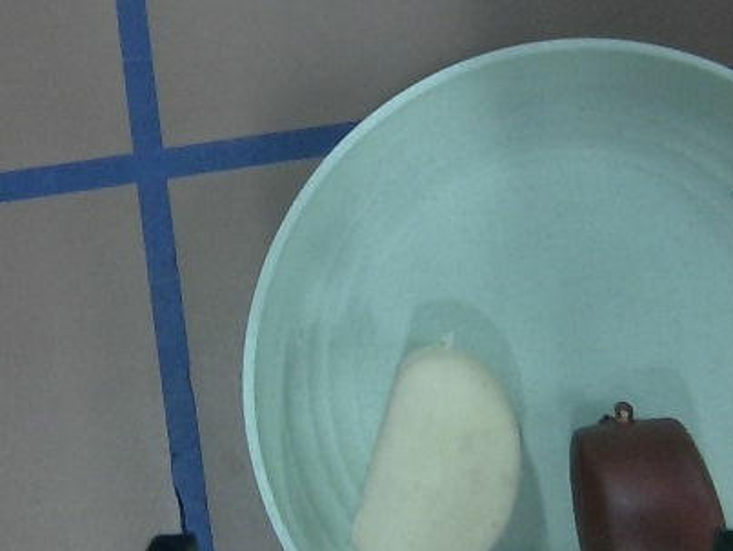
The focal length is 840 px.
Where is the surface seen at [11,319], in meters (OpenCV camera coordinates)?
(-0.114, 0.014, 0.274)

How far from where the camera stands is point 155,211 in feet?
0.892

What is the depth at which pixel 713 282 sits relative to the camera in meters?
0.260

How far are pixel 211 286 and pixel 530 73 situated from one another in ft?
0.392

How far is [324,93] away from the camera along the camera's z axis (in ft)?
0.882

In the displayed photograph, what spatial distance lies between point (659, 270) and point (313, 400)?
11.5 cm

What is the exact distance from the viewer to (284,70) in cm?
27.0

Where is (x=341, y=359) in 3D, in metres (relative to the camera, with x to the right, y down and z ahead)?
(-0.008, 0.026, 0.262)

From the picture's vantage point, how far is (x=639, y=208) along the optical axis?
0.261 metres

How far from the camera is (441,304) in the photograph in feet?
0.864

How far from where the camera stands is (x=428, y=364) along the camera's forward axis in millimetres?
234

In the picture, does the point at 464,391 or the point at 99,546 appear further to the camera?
the point at 99,546

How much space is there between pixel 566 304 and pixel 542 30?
3.46 inches

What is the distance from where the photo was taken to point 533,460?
262 mm

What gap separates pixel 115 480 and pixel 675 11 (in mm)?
233

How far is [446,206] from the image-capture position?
0.263 m

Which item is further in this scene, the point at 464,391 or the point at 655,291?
the point at 655,291

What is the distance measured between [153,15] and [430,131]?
9.9 centimetres

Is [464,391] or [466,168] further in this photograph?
[466,168]

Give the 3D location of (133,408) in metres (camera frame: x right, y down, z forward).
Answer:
(-0.074, 0.042, 0.272)

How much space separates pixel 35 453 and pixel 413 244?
138 millimetres
